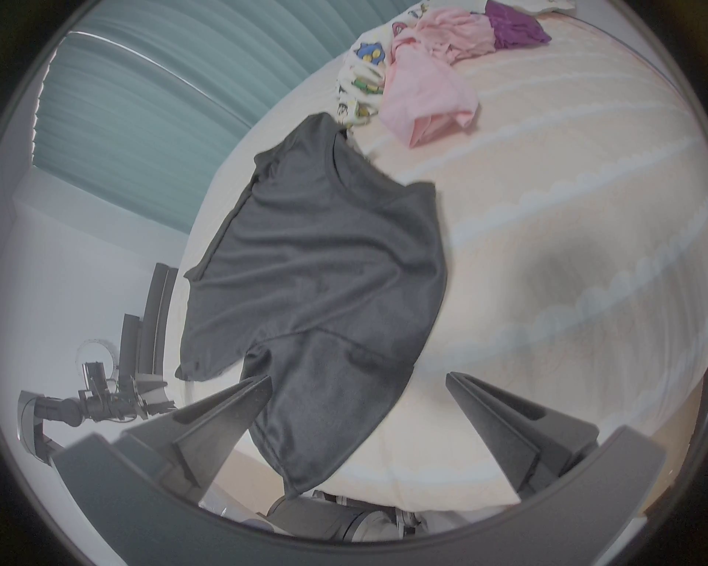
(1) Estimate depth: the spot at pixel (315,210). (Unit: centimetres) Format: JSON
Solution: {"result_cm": 20.5}
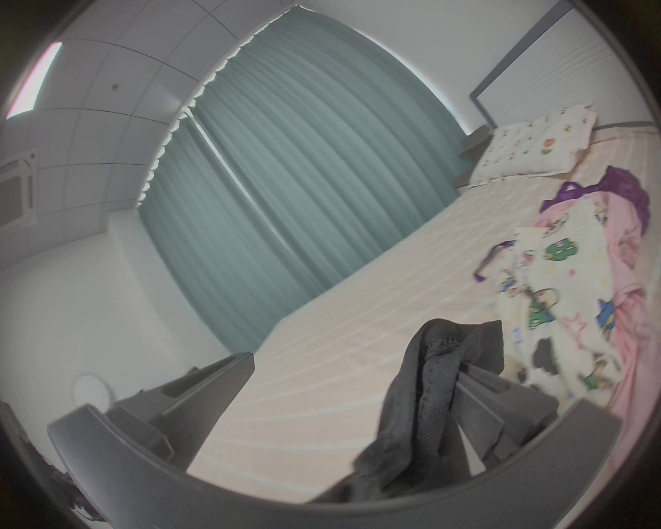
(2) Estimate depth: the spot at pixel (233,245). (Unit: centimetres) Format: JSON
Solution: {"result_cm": 158.3}
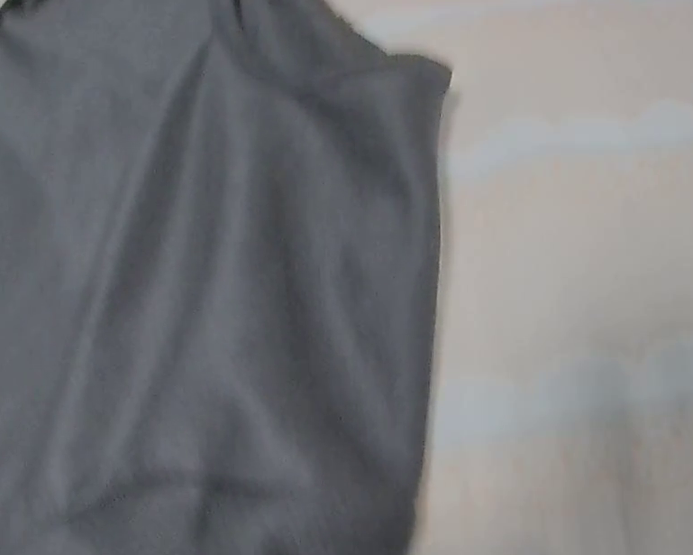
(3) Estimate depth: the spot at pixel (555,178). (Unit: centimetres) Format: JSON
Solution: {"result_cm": 13.8}
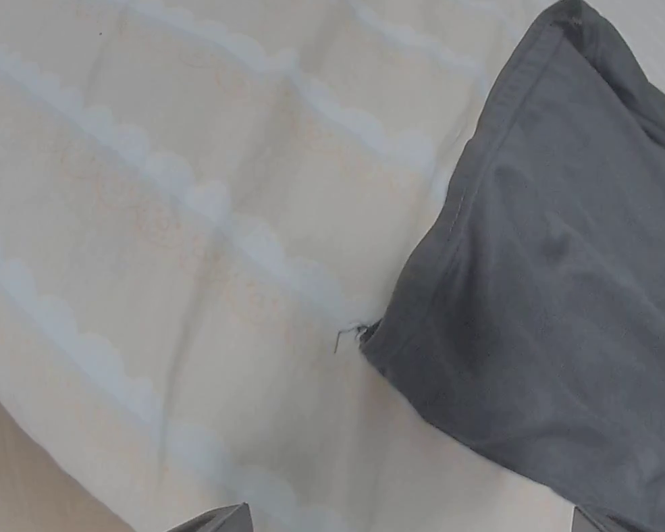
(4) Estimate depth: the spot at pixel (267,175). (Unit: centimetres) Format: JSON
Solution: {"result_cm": 15.5}
